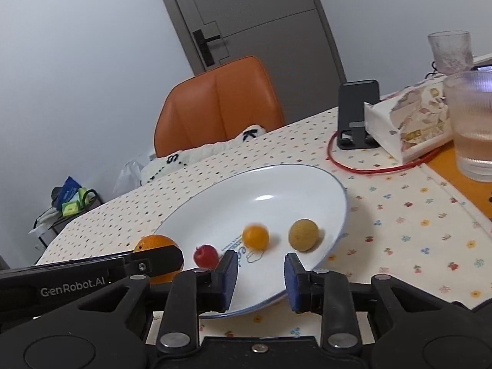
Q: If the arm picks up the small red fruit at (x=205, y=255) and sets it down on the brown round fruit at (x=303, y=236), is its sideways motion in the image leftward?
A: no
Q: A tool is carried from the brown round fruit at (x=303, y=236) straight over to the small red fruit at (x=205, y=255). Does it head left or right in the picture?
A: left
